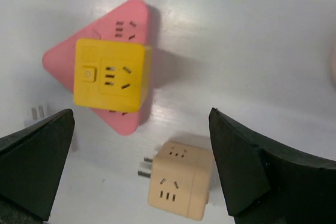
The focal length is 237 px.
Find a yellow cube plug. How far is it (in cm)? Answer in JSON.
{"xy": [110, 76], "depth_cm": 20.1}
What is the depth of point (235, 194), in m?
0.10
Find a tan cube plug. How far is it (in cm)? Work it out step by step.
Position in the image: (179, 181)
Endpoints: (173, 213), (188, 144)
Span in pixels = sqrt((188 - 173)^2 + (213 - 144)^2) = 71 px
Actual span: about 7.2 cm
Distance from the camera = focal length * actual span / span in pixels = 237 * 7.2 / 71 = 24.0 cm
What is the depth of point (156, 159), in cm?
23.9
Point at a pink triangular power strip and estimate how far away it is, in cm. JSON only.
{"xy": [126, 22], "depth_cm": 24.9}
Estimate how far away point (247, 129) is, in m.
0.11
